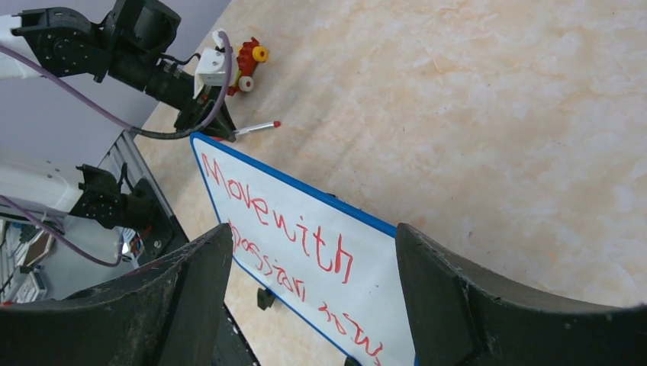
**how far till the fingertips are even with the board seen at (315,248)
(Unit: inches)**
2.5 in

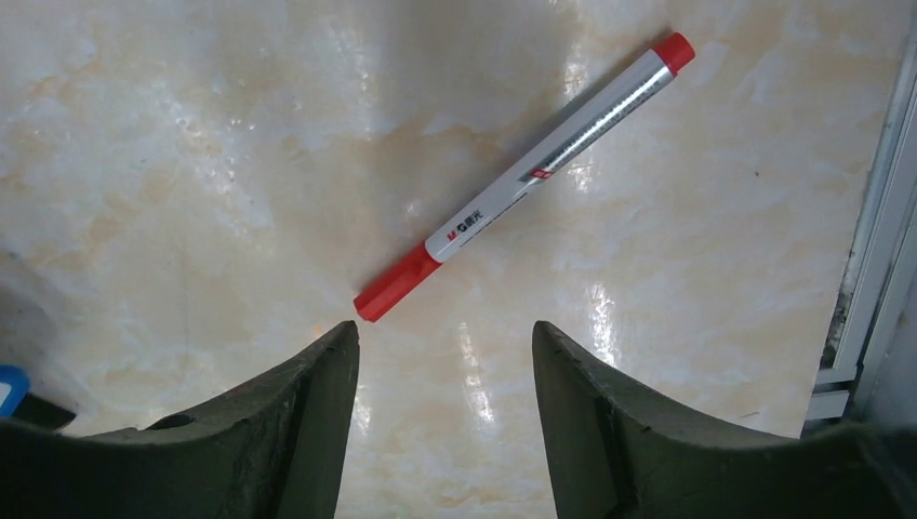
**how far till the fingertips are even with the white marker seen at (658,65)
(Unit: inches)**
1.7 in

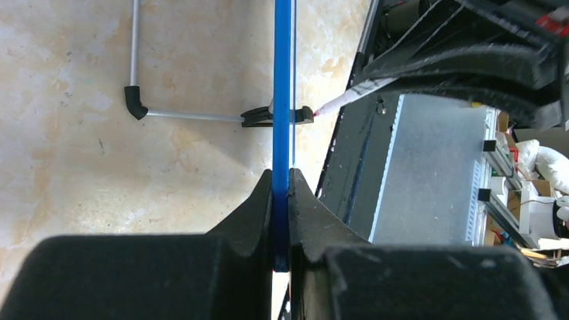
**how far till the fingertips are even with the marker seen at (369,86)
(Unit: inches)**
4.6 in

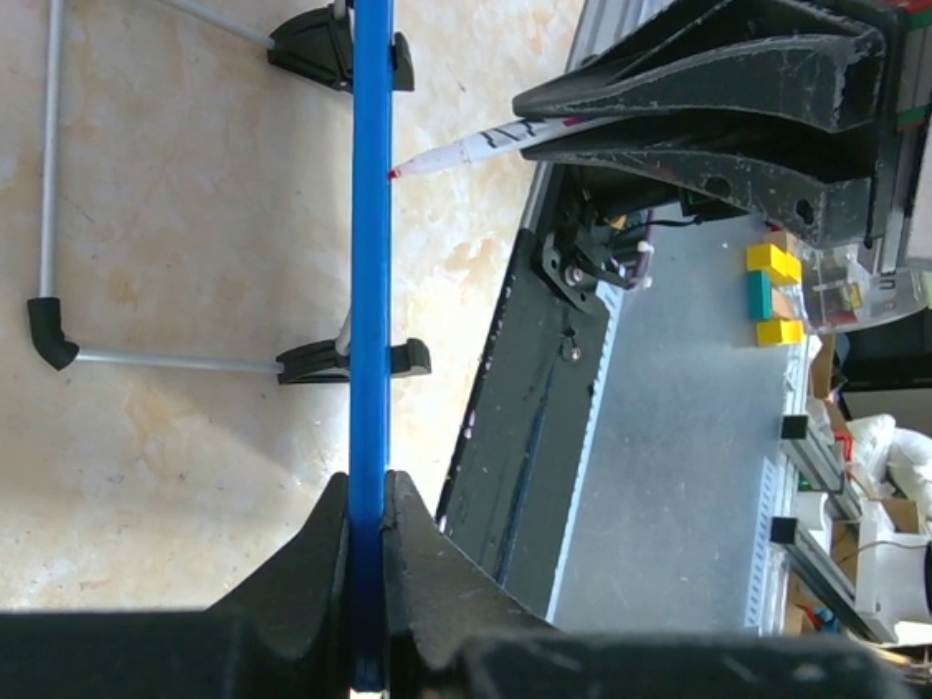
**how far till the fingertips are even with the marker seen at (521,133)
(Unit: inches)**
6.4 in

